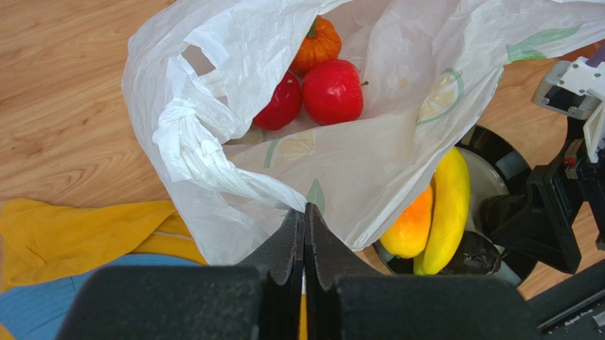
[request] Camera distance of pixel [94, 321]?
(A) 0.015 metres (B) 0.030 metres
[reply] (B)
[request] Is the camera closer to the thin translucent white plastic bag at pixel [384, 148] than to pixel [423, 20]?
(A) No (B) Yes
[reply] (B)
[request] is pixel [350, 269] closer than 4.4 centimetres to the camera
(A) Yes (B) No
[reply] (B)
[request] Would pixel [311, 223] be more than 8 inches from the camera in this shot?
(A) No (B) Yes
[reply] (A)
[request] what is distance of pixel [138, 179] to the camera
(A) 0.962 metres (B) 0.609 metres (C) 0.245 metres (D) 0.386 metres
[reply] (D)
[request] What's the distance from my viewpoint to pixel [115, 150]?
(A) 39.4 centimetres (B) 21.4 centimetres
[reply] (A)
